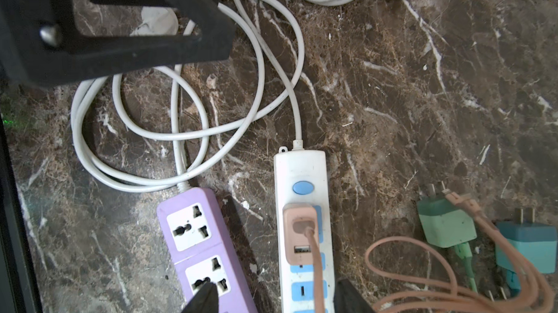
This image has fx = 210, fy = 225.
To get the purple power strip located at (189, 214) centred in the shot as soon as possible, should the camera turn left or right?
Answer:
left
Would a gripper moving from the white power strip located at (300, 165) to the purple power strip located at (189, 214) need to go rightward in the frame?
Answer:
no
